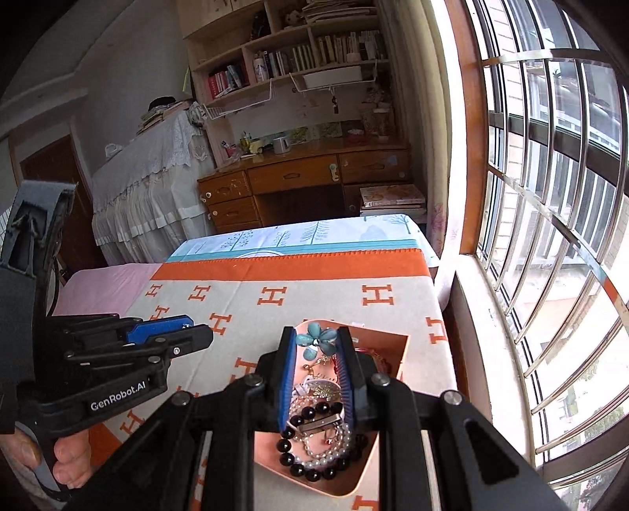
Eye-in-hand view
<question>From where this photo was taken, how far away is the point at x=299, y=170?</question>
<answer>Roughly 1124 mm from the viewpoint.</answer>
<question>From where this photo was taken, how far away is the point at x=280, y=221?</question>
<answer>Roughly 1471 mm from the viewpoint.</answer>
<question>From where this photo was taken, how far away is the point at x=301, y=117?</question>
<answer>Roughly 1395 mm from the viewpoint.</answer>
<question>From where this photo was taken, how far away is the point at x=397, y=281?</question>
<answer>Roughly 371 mm from the viewpoint.</answer>
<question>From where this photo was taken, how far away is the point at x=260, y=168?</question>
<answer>Roughly 1152 mm from the viewpoint.</answer>
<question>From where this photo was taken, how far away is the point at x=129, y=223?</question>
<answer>Roughly 1408 mm from the viewpoint.</answer>
